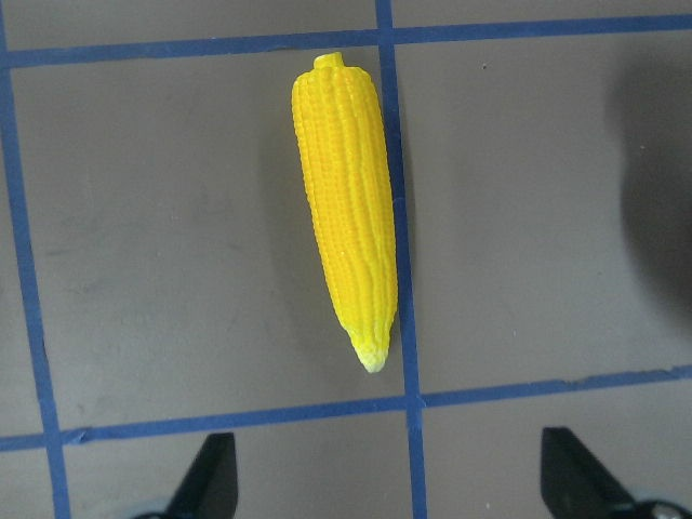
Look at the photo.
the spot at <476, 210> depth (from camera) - 326 millimeters.
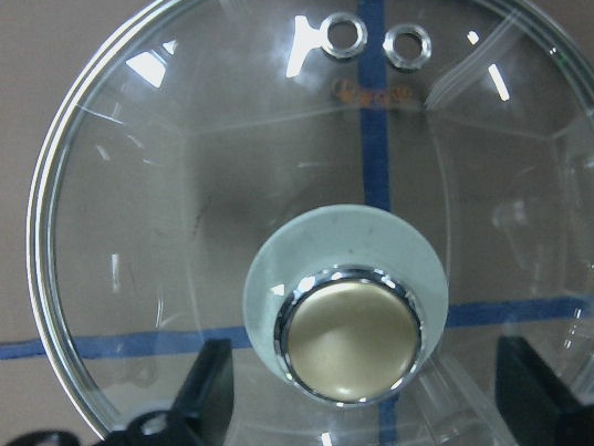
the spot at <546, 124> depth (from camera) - 200 millimeters.
